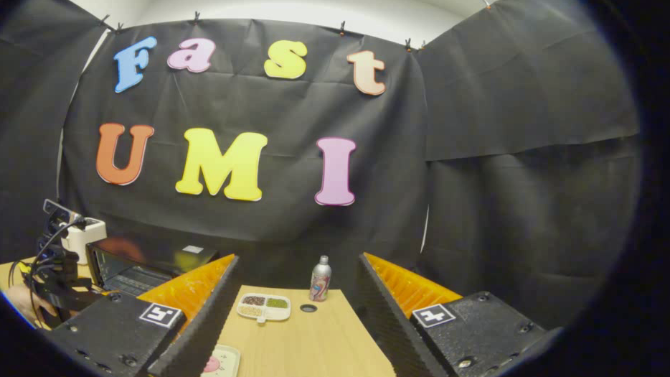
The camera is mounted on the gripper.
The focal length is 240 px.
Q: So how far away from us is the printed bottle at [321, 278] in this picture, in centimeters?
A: 70.1 centimeters
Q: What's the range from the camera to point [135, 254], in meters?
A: 0.416 meters
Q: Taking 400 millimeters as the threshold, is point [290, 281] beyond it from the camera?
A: Yes
